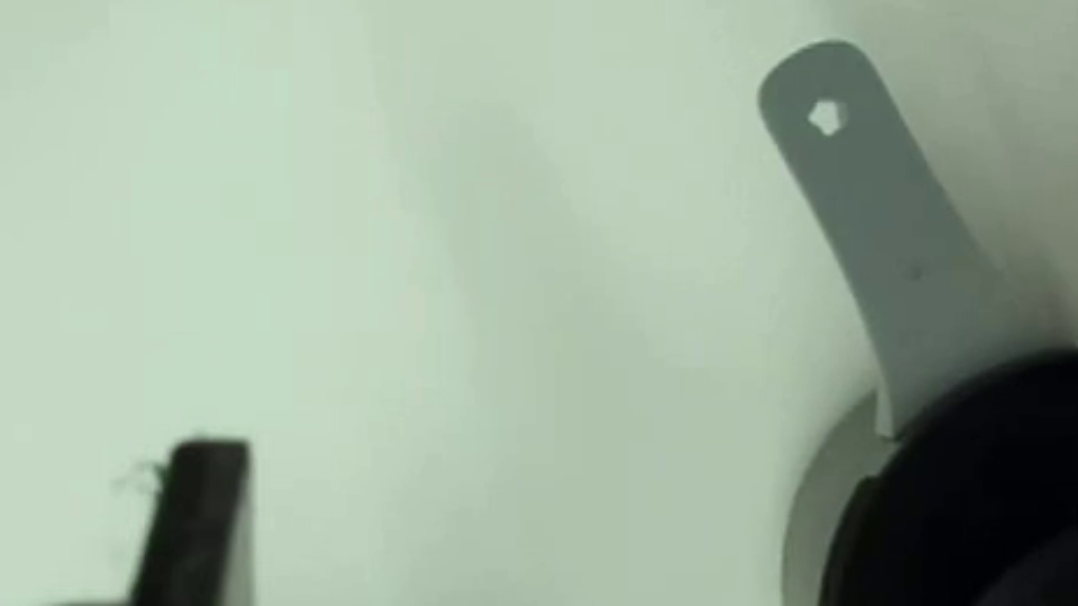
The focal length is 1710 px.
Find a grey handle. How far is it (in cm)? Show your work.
Pixel: (953, 325)
Edges: (789, 56), (967, 379)
Size in the image = sqrt((967 - 789)**2 + (379 - 56)**2) = 369 px
Actual size ~ 7.4 cm
Distance = focal length * actual size / size in the image = 1710 * 7.4 / 369 = 34.3 cm
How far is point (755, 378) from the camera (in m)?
0.415
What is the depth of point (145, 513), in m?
0.427
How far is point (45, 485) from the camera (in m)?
0.429
